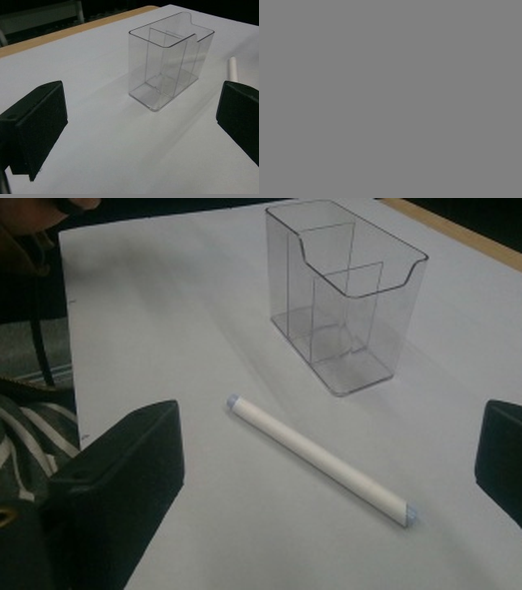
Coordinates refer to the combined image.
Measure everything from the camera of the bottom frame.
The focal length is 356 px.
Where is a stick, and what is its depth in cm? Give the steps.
Pixel: (320, 459)
Opposite edges: (229, 397), (415, 521)
Span in pixels = √((415 - 229)² + (521 - 397)²) = 224 px
Physical span ≈ 14.7 cm
Depth = focal length × physical span / span in pixels = 356 × 14.7 / 224 = 23.4 cm
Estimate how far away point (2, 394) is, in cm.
33.7
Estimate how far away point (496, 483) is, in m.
0.086
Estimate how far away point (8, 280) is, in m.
0.406
